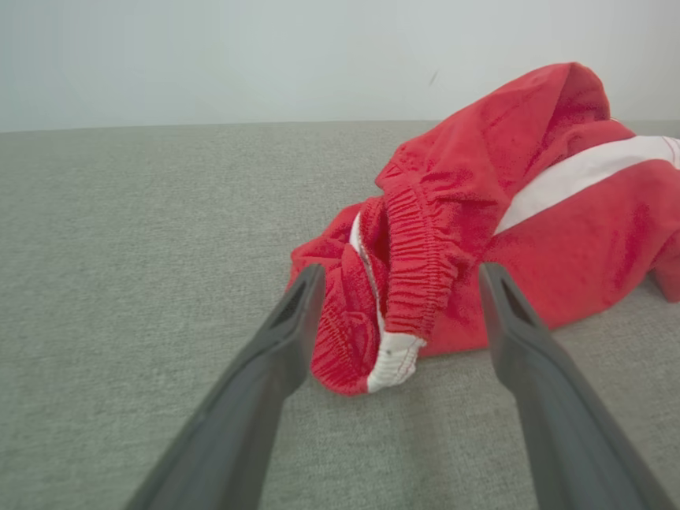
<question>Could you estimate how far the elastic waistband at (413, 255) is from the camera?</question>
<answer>14.2 centimeters.</answer>
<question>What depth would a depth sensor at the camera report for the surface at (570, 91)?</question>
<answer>19.2 centimeters.</answer>
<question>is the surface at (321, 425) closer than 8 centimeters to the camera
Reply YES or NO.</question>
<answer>NO.</answer>
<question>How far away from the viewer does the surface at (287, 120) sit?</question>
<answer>52.5 centimeters.</answer>
